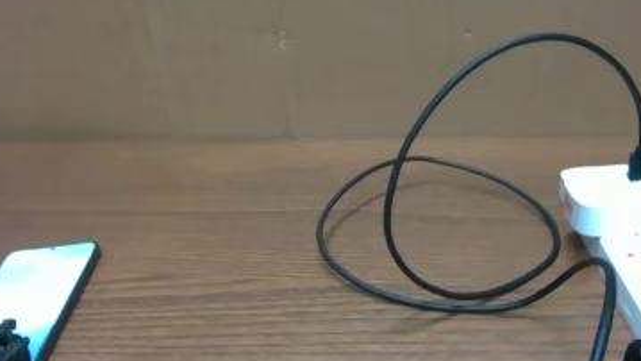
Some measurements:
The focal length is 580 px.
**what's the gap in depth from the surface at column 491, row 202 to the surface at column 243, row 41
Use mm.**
129mm

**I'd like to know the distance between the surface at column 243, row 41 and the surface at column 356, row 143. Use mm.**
164mm

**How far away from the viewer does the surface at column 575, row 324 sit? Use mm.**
356mm

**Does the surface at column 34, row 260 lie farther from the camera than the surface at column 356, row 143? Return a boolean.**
false

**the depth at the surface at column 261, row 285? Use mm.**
426mm

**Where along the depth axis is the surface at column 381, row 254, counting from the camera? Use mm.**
442mm

